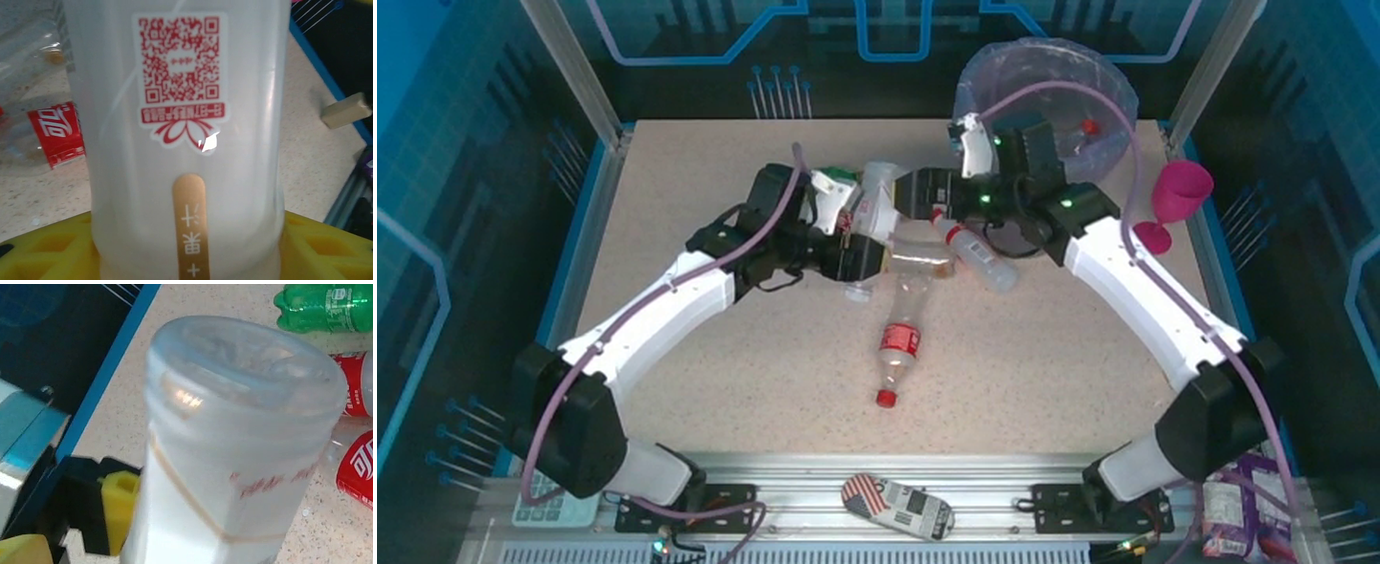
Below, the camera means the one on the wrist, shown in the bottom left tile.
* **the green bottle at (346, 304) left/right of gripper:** Right
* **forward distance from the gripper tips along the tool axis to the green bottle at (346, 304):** 31.2 centimetres
